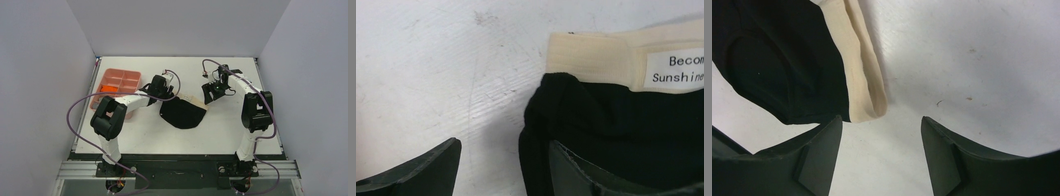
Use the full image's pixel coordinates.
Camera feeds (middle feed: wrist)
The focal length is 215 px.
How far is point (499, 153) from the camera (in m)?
0.191
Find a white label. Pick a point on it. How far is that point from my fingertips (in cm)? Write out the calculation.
Where the fingertips would meet: pixel (503, 143), depth ~ 14.9 cm
White label: pixel (683, 69), depth ~ 15.5 cm
Ahead = object depth - fingertip depth = 15.5 - 14.9 = 0.6 cm
Right of the fingertips ~ 13.2 cm
Down from the fingertips ~ -5.3 cm
Distance = sqrt(ahead**2 + right**2 + down**2) = sqrt(0.6**2 + 13.2**2 + (-5.3)**2) = 14.2 cm
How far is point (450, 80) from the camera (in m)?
0.190
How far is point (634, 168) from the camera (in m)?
0.166
